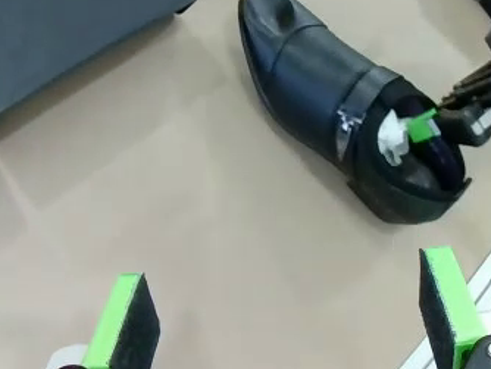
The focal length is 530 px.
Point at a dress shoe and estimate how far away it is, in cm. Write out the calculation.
Pixel: (321, 88)
Edge pixels: (239, 4), (452, 202)
Span in pixels = √((452 - 239)² + (202 - 4)²) = 291 px
Actual span ≈ 26.4 cm
Depth = focal length × actual span / span in pixels = 530 × 26.4 / 291 = 48.1 cm
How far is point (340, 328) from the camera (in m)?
0.462
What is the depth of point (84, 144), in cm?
44.3
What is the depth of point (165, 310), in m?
0.417
